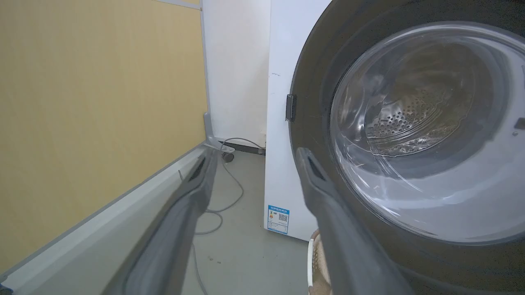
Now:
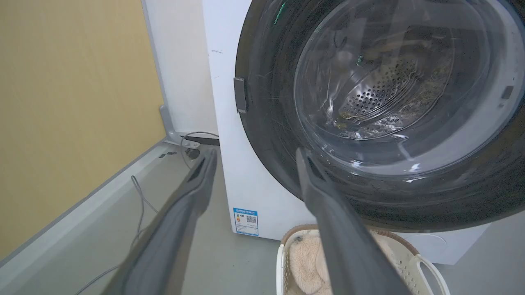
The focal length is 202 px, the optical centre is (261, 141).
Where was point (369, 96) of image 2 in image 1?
[399, 118]
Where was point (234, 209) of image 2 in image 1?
[269, 207]
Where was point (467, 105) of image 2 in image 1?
[485, 132]
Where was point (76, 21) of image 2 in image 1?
[153, 39]
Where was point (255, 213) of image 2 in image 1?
[287, 212]
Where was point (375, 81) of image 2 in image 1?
[405, 105]
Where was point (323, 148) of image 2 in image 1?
[354, 159]
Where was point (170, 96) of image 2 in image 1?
[213, 104]
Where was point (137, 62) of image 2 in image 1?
[192, 74]
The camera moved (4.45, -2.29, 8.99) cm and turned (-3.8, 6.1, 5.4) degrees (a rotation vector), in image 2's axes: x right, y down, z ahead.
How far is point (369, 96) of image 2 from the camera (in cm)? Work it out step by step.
In image 1: (399, 118)
Lens distortion: small
Without the rotation = (399, 118) rotated by (3.8, -6.1, -5.4) degrees = (368, 95)
Parallax in x = 368 - 369 = -1 px, too small to triangulate
Estimated depth: about 38.9 cm
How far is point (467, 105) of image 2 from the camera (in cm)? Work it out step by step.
In image 1: (485, 132)
Lens distortion: too large to triangulate
Estimated depth: about 32.2 cm
